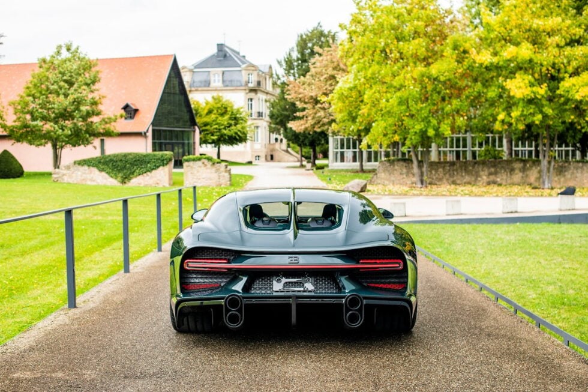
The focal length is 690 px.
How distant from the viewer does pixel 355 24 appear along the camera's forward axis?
106 ft

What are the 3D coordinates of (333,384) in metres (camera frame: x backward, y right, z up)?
(-4.65, 0.27, -1.28)

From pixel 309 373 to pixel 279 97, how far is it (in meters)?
61.8

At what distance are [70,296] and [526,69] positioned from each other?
87.1 ft

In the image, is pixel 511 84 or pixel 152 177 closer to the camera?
pixel 511 84

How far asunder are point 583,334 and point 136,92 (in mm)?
48718

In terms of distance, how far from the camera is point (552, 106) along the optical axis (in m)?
29.7

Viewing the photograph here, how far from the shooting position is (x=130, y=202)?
10.4m

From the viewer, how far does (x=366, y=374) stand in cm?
489

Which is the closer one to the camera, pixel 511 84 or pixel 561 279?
pixel 561 279

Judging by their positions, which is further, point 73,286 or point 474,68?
point 474,68

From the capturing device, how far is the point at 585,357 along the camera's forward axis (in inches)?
209

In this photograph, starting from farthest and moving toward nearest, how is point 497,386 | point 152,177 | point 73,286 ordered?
1. point 152,177
2. point 73,286
3. point 497,386

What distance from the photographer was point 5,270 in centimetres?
622

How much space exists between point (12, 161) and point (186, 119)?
63.4 ft

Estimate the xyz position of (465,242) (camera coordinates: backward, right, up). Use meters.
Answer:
(-13.33, 3.34, -0.91)

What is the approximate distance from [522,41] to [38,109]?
1070 inches

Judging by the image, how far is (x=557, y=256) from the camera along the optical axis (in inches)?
445

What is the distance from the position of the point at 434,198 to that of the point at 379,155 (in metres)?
24.9

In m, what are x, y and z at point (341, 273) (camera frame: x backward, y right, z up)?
(-5.38, 0.37, -0.61)

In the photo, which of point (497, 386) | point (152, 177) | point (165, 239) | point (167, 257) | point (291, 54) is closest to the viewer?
point (497, 386)

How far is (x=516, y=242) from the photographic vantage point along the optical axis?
13211mm

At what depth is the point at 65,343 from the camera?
5.84m
